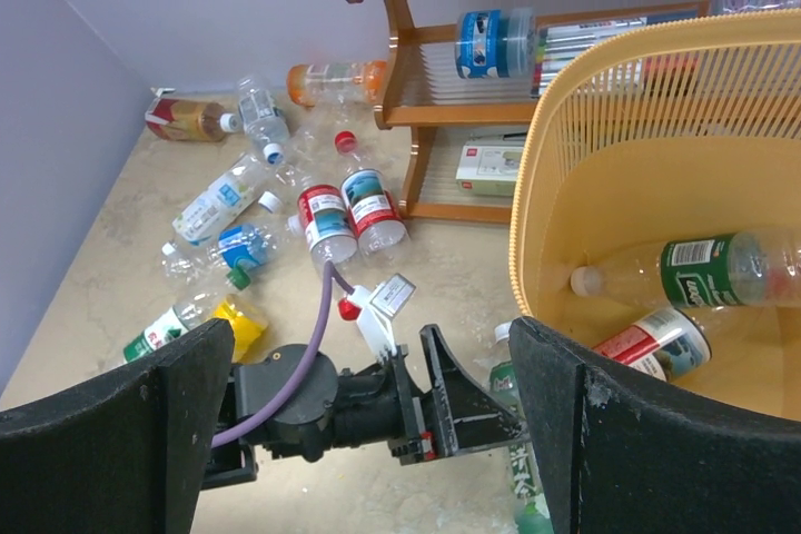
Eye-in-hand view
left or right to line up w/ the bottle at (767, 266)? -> right
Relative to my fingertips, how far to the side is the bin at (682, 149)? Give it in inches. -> 9.8 inches right
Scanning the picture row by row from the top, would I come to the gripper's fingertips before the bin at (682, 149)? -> no
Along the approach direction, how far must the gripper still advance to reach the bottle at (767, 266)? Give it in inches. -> 6.1 inches
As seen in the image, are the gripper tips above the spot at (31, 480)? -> yes
